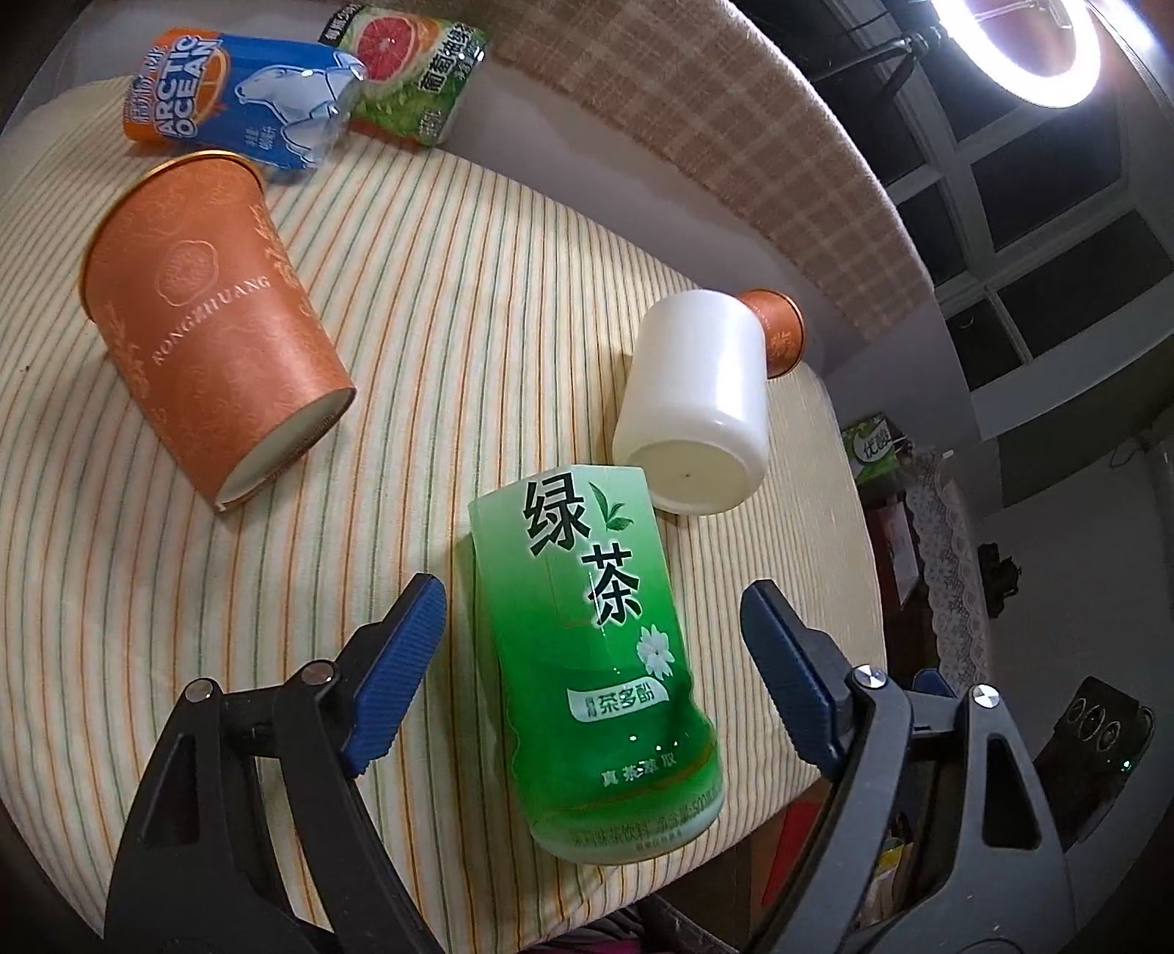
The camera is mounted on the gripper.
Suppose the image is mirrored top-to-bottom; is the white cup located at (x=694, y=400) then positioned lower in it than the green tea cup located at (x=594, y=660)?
yes
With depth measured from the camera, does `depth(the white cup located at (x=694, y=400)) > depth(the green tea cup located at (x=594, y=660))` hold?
yes
